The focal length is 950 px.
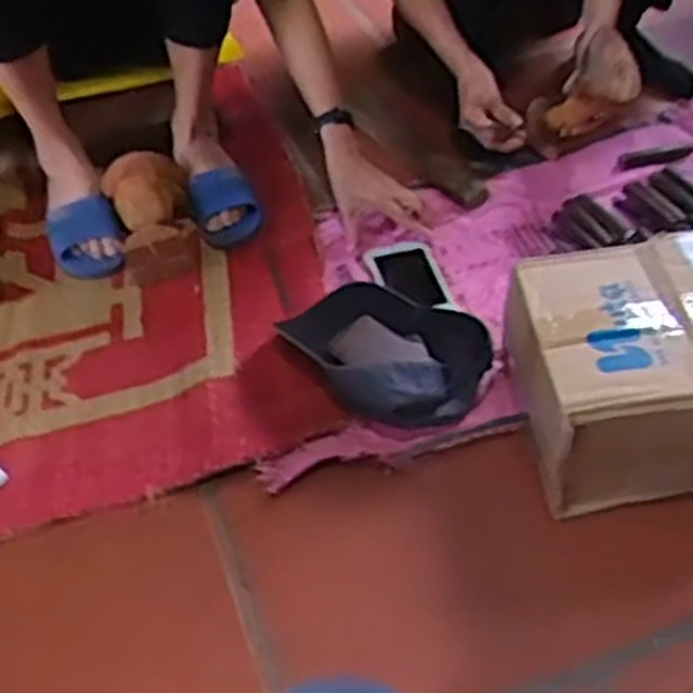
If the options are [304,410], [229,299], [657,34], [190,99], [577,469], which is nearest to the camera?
[577,469]

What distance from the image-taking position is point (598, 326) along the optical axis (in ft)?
2.933

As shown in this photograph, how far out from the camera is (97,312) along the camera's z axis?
1.208 metres

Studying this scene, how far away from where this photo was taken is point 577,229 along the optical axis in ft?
4.036

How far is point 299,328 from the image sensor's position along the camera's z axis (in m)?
1.114

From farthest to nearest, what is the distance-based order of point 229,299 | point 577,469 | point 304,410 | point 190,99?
point 190,99 > point 229,299 > point 304,410 > point 577,469

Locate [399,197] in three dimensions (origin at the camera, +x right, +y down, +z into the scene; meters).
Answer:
(0.067, -0.188, 1.210)

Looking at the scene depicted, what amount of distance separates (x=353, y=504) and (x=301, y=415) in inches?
5.18

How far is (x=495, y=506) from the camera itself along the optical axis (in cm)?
94.9

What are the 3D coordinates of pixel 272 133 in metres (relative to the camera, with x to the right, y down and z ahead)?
(-0.109, -0.312, 1.414)

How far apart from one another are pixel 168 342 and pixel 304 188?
12.77 inches

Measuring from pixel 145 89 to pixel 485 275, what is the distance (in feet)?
1.838

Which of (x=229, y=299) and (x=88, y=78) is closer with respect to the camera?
(x=229, y=299)

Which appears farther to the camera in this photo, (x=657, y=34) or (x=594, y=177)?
(x=657, y=34)

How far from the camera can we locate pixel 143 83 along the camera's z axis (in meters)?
1.351

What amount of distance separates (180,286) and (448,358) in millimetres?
377

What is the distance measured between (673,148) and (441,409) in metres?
0.589

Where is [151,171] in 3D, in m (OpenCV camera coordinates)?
(-0.250, -0.224, 1.240)

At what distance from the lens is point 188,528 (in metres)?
0.953

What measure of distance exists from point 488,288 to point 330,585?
445 mm

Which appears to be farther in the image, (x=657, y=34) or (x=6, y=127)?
(x=657, y=34)

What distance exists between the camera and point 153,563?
0.914m

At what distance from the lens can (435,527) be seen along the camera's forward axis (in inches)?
37.01
